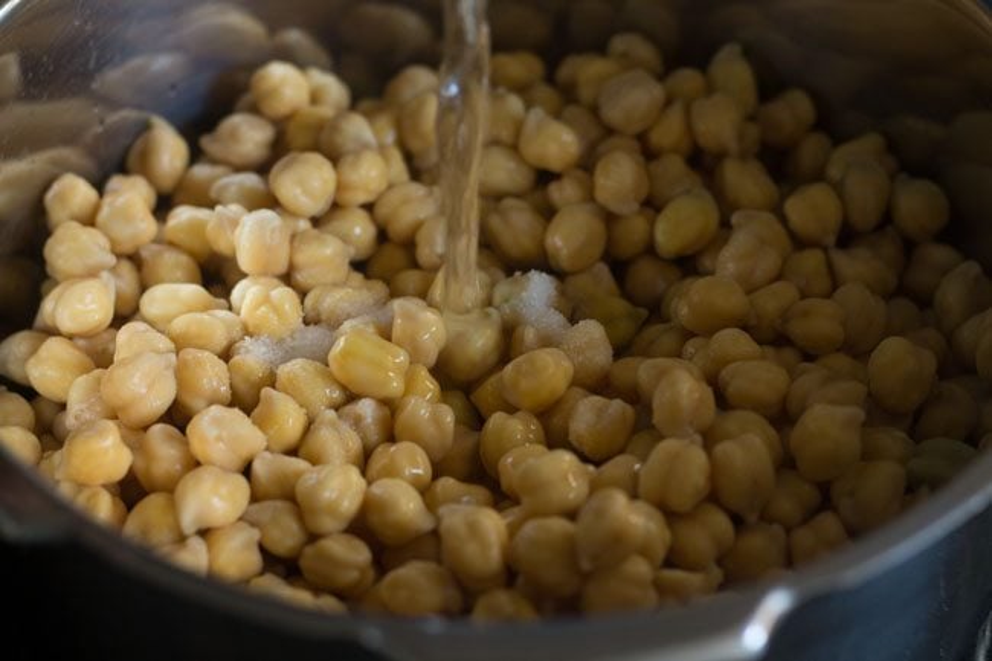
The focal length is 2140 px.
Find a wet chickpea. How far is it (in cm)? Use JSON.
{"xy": [675, 475], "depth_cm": 34.2}
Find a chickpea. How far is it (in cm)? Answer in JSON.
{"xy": [742, 475], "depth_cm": 34.4}
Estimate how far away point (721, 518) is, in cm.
34.2
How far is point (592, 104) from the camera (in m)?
0.426
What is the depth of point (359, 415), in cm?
36.6
